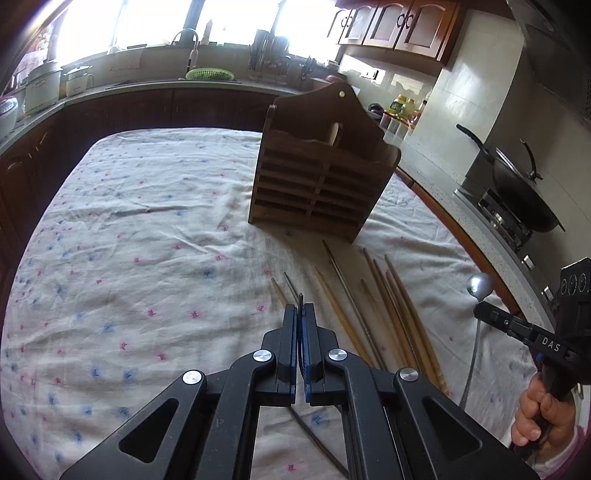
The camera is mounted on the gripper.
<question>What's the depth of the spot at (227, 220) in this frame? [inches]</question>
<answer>10.2</answer>
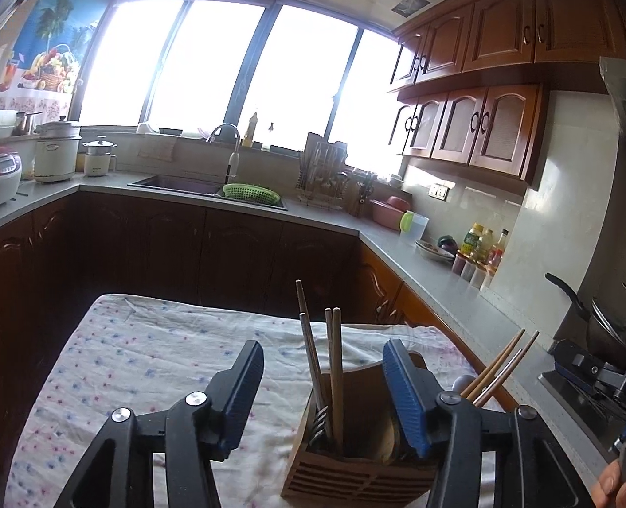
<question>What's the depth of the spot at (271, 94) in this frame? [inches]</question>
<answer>63.6</answer>
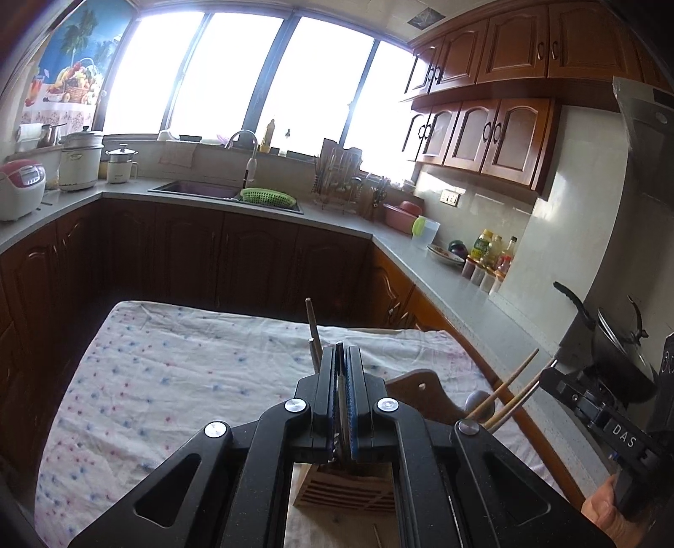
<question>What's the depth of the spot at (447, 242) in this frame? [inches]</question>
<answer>58.7</answer>
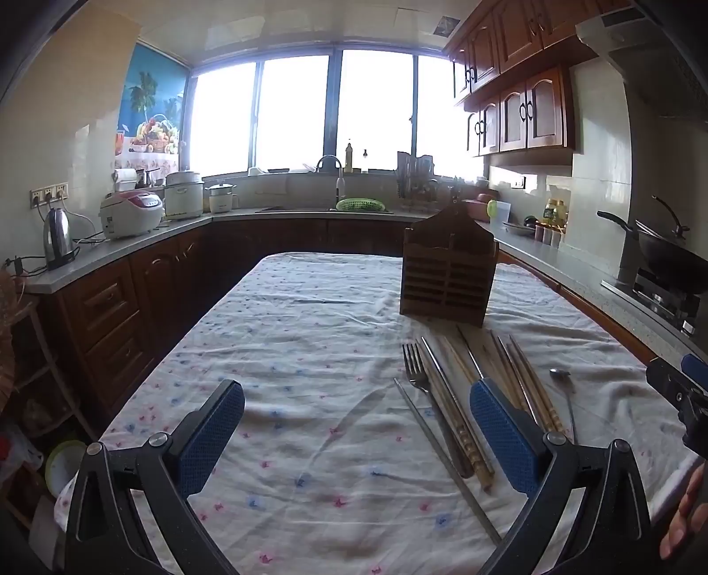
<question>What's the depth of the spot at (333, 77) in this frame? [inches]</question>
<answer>64.4</answer>
